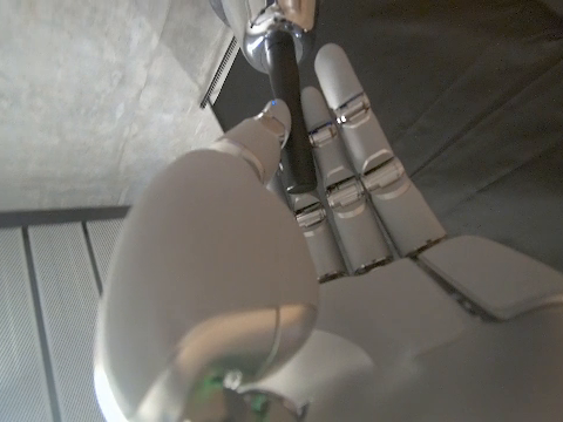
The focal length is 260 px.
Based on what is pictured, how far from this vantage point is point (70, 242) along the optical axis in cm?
121.9

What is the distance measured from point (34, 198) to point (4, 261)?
10.11 inches

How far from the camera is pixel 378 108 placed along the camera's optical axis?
63.2cm

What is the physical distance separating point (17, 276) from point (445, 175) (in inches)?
58.75

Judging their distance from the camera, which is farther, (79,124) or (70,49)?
(79,124)

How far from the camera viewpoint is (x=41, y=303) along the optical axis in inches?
41.23

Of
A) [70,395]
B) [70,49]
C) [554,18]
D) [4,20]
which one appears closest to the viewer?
[554,18]

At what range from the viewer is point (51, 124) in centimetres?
97.0

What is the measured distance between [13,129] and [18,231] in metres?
0.428

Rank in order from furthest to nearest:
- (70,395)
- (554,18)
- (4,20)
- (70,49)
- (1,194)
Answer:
(1,194) → (70,395) → (70,49) → (4,20) → (554,18)

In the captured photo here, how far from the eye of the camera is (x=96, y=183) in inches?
49.46

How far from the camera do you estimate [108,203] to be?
54.46 inches

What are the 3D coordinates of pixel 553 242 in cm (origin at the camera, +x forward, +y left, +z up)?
(42.5, -46.4, -4.9)

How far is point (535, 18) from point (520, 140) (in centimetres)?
18.9

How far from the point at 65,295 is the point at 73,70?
0.798 metres

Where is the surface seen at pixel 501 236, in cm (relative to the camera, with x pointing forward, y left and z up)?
(47.3, -41.5, -4.4)

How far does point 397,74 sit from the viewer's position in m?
0.599

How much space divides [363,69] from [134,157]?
1.070 metres

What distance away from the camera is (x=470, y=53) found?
1.649 ft

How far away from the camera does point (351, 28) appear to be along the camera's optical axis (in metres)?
0.674

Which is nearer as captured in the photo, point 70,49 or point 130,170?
point 70,49

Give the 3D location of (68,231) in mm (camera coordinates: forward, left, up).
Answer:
(1238, 972, -88)

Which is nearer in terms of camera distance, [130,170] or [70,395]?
[70,395]
